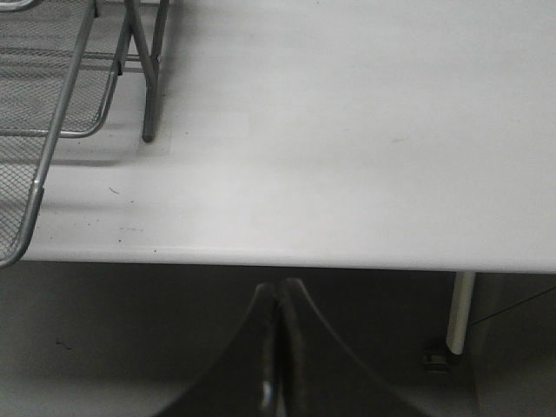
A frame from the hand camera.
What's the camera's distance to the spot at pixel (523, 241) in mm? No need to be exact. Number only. 377
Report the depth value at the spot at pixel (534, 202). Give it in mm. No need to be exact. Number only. 394
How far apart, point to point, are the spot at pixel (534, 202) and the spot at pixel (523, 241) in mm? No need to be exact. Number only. 42
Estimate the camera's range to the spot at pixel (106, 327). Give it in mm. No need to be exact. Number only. 923
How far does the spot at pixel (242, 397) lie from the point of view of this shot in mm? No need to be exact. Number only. 64
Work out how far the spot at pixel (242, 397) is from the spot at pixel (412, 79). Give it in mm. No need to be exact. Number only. 447
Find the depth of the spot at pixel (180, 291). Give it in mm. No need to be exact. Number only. 905
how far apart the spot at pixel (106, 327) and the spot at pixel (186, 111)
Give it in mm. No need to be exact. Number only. 672
